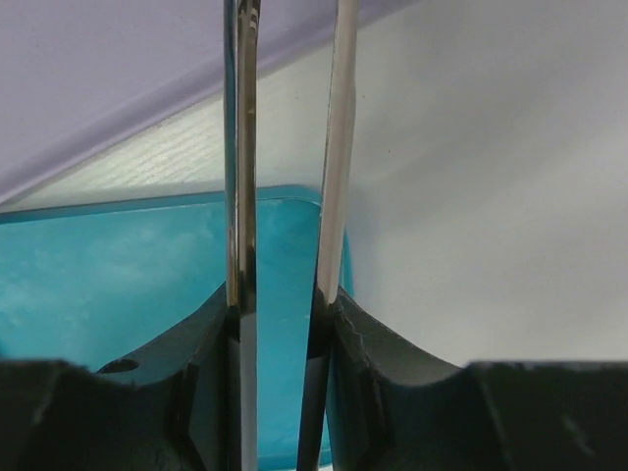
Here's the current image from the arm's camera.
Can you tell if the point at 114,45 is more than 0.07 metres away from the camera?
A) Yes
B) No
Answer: A
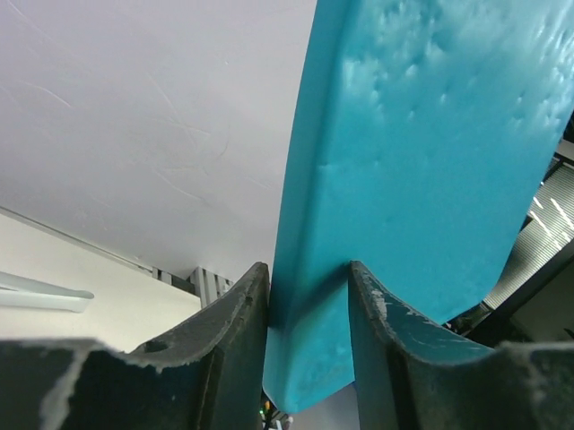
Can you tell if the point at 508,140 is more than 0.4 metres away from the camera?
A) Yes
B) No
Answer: B
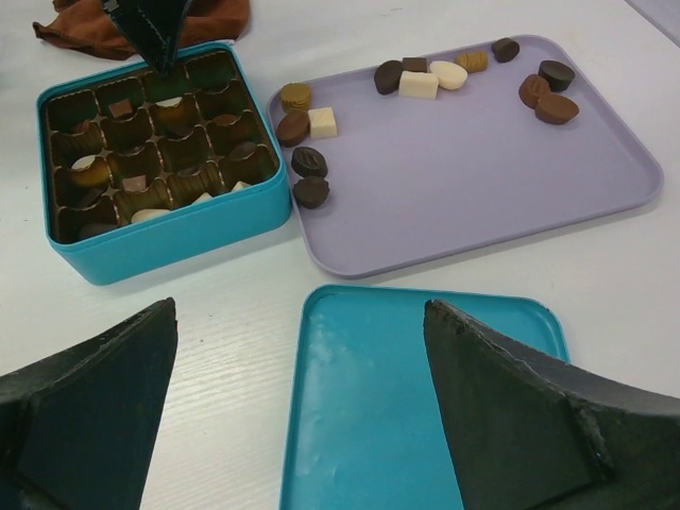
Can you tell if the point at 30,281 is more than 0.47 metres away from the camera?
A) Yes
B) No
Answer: B
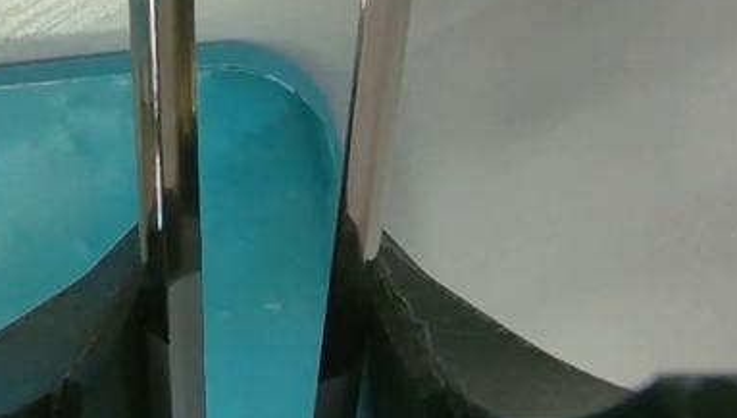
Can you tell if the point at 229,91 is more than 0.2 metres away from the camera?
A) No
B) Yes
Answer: A
